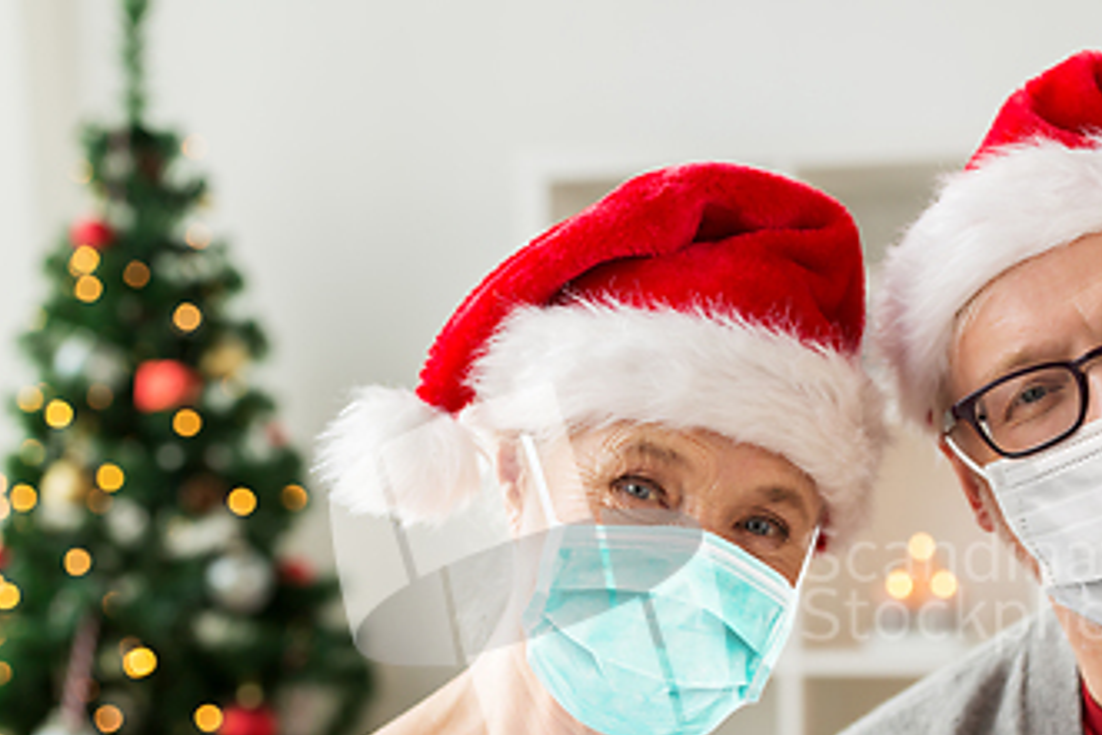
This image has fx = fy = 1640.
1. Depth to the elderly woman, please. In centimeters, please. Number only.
69.2
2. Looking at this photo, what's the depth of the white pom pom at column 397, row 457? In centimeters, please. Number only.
69.5
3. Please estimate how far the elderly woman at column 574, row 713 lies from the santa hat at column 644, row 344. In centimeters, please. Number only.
16.0
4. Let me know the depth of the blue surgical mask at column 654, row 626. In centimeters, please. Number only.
67.7
